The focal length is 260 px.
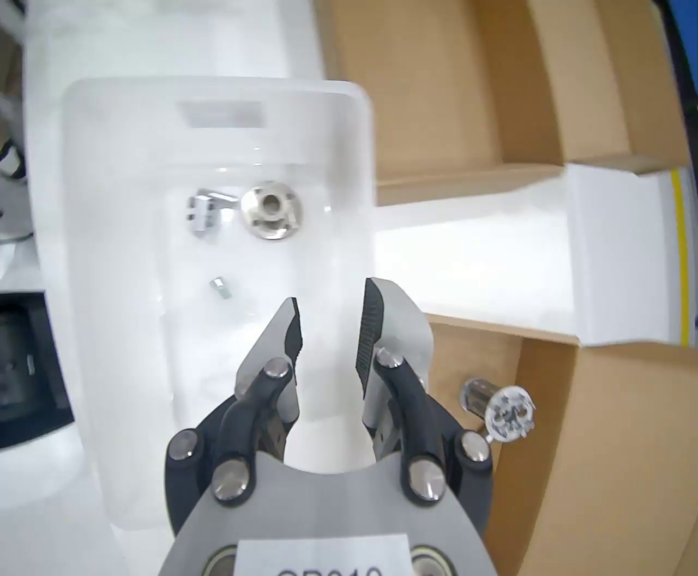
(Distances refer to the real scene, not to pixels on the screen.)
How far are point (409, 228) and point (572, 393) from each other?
0.792 feet

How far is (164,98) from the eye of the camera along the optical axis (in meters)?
0.165

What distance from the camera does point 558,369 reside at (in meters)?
0.279

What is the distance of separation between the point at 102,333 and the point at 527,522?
18.92 inches

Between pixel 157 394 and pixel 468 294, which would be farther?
pixel 468 294

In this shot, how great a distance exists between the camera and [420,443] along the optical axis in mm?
64

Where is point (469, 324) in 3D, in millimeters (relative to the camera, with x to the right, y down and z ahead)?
(124, 35, 259)

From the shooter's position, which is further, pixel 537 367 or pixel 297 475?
pixel 537 367

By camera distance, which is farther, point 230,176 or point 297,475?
point 230,176

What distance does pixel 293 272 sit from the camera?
0.889ft

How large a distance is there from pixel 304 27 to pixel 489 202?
284 mm

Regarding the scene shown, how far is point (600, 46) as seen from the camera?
0.303 m

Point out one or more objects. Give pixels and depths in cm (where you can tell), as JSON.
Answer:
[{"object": "small bracket", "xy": [202, 210], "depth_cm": 24.3}, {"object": "clear tub", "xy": [82, 163]}]

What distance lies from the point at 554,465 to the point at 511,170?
30.9 centimetres

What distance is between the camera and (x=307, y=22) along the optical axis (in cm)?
26.0

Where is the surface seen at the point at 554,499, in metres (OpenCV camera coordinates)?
(0.230, 0.225, 0.269)

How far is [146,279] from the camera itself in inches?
9.63

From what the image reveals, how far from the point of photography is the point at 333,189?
270 mm
